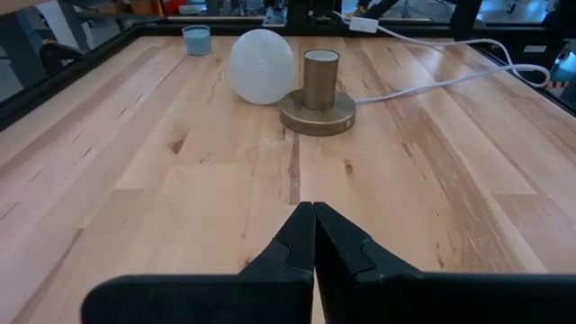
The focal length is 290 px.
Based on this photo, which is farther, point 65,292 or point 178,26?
point 178,26

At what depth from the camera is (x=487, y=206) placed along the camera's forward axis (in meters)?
0.261

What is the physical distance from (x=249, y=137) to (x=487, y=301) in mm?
321

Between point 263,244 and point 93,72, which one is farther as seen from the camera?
point 93,72

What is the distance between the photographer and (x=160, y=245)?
9.00 inches

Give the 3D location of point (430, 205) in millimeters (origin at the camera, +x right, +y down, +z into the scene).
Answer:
(127, 37, 262)

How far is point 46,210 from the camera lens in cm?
25.6

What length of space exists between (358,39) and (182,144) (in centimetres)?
48.2

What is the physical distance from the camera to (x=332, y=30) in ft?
2.128

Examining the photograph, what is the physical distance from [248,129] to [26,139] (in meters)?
0.260

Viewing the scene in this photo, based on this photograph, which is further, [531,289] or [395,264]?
[395,264]

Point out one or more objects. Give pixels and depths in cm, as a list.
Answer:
- socket [319, 89]: 34.2 cm

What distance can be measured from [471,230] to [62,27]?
2875 mm

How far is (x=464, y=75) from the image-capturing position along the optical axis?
0.488 meters

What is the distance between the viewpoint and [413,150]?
32.5 cm

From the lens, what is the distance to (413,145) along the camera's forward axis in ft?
1.092

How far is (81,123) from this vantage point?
36.7cm

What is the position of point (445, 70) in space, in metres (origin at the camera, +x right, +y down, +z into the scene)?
(0.270, -0.163, 0.502)
